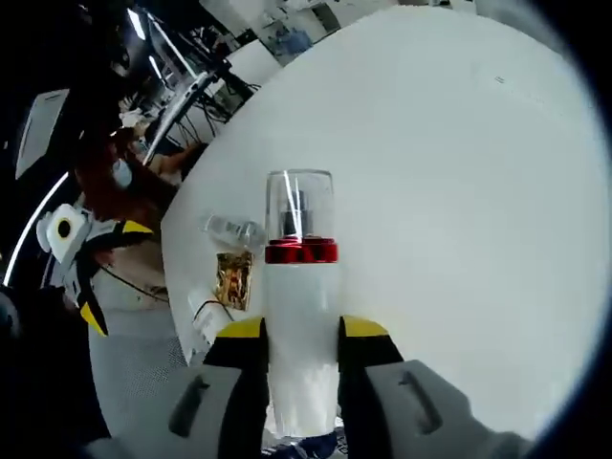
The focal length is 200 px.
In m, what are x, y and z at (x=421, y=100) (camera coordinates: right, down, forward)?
(0.131, -0.143, 0.163)

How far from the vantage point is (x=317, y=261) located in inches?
3.52

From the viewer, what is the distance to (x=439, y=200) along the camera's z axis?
0.423 ft

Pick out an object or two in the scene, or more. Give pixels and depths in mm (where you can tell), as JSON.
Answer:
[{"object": "white pump bottle", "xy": [302, 316], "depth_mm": 85}, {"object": "white table", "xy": [458, 190], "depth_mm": 121}, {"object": "clear bottle", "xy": [232, 229]}]

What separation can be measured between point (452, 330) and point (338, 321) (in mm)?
84

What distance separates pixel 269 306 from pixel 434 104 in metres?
0.241

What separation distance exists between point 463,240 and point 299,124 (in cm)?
24.1

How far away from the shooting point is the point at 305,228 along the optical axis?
92 millimetres

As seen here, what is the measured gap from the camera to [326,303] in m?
0.088

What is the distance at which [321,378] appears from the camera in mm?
82

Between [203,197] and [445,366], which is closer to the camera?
[445,366]

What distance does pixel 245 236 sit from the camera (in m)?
0.188

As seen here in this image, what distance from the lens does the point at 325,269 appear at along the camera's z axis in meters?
0.090

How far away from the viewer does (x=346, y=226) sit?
166mm

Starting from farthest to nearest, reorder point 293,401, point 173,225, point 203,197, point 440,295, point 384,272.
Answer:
point 173,225 > point 203,197 > point 384,272 > point 440,295 > point 293,401

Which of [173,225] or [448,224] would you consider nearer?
[448,224]

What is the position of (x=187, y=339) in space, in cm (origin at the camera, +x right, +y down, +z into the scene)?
(-17.3, 16.5, 23.0)

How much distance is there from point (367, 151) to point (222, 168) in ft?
0.857
